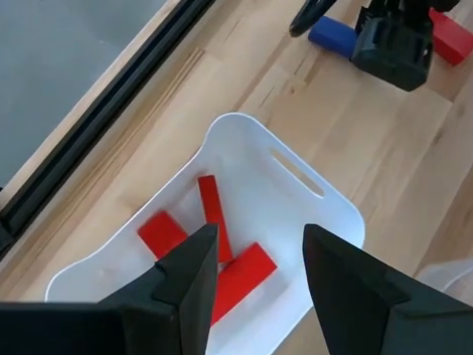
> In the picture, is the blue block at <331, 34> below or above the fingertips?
Above.
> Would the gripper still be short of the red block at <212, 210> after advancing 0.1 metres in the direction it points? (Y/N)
Y.
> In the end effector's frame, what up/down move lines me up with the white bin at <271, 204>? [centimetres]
7 centimetres down.
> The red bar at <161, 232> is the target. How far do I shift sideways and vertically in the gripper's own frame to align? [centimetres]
7 centimetres left and 8 centimetres down.
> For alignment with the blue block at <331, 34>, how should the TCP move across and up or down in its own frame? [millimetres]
87 millimetres right and 87 millimetres up.
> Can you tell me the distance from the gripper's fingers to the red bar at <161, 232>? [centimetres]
About 18 centimetres.
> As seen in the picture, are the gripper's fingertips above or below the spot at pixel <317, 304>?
Above.
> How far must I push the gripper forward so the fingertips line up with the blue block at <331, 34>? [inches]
About 11 inches.
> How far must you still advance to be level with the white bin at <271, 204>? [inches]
About 7 inches.
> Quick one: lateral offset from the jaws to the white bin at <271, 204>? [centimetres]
2 centimetres right.
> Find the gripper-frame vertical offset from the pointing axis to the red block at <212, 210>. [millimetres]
70 millimetres down.
